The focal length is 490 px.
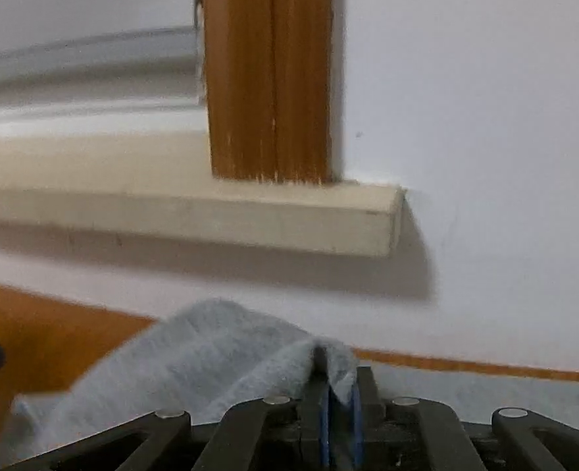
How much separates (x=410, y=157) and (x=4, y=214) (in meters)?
0.284

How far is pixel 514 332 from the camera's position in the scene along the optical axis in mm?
268

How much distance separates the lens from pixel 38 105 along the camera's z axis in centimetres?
40.7

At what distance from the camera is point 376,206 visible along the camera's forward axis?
0.247m

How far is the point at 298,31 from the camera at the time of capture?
0.236m

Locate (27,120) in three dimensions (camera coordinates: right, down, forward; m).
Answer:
(-0.262, -0.116, 0.430)

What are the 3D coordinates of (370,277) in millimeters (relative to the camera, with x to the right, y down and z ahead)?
(48, 25, 287)

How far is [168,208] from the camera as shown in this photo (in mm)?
275

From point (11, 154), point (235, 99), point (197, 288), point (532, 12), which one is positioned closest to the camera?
point (532, 12)

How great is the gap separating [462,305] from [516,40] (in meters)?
0.153

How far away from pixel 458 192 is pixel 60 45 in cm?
35.3

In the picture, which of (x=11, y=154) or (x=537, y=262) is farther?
(x=11, y=154)

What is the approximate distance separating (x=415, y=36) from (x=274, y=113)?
84 millimetres

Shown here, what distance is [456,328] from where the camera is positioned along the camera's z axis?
0.917ft

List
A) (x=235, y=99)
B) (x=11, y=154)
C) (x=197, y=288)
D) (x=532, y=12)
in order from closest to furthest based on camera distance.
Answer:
(x=532, y=12)
(x=235, y=99)
(x=197, y=288)
(x=11, y=154)

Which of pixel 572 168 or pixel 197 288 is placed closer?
pixel 572 168

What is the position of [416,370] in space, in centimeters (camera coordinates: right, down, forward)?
(7.8, 8.4, 29.1)

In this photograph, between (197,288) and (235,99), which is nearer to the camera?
(235,99)

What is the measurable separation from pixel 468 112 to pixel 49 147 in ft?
1.146

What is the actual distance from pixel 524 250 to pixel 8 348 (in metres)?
0.380

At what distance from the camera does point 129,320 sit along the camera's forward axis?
36.6cm

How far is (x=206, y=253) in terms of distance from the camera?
1.046 ft

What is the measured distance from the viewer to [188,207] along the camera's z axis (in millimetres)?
272
